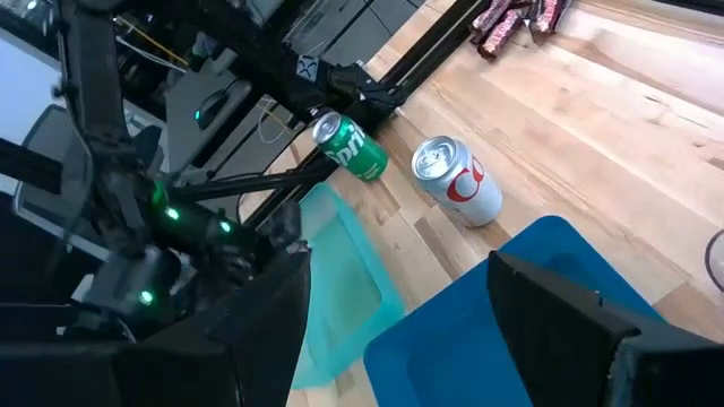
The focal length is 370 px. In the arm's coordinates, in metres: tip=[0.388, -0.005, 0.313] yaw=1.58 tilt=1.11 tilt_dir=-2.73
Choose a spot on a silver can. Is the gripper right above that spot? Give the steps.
Silver can: at (450, 174)
Spot straight below the gripper: (610, 392)
Offset right in the picture ≈ -0.062 m
Offset up in the picture ≈ 0.194 m
Picture right, in the arm's axes = (cos(yaw), sin(yaw)) = (cos(1.58), sin(1.58)) = (-0.009, 1.000)
Picture up, in the arm's axes = (-sin(yaw), cos(yaw)) = (-1.000, -0.009)
Move = offset right × picture right + offset up × picture up = -0.062 × (-0.009, 1.000) + 0.194 × (-1.000, -0.009) = (-0.193, -0.064) m
Goal = tip + move = (0.388, -0.005) + (-0.193, -0.064) = (0.195, -0.069) m
Length of the move = √((-0.193)² + (-0.064)²) = 0.203 m
Lined up (within 0.02 m)? 0.203 ≥ 0.02, so no
